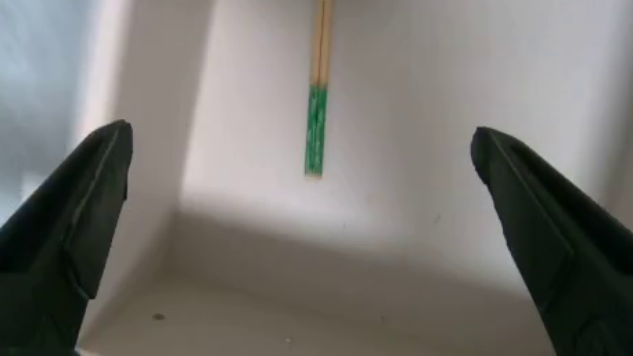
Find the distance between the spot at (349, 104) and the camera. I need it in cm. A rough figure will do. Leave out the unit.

36

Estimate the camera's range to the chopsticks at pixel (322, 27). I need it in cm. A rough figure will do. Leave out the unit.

35

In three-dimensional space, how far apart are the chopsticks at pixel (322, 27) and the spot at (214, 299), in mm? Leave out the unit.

229

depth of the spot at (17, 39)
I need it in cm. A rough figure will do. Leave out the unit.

75

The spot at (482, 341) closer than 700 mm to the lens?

yes

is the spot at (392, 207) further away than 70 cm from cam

no

